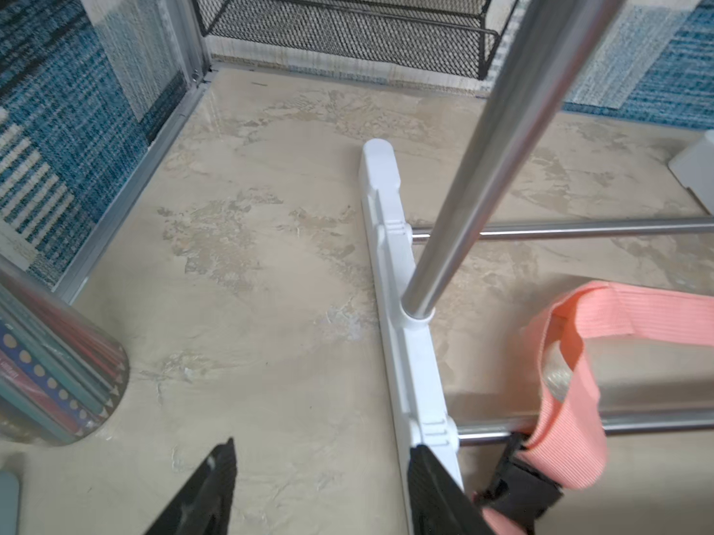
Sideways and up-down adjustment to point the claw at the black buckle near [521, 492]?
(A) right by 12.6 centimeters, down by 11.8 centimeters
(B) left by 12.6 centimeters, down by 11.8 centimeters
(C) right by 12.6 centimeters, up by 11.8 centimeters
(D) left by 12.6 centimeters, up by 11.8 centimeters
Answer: (A) right by 12.6 centimeters, down by 11.8 centimeters
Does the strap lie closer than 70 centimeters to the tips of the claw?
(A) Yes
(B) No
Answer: (A) Yes
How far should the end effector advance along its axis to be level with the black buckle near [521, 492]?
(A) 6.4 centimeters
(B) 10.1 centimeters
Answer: (A) 6.4 centimeters
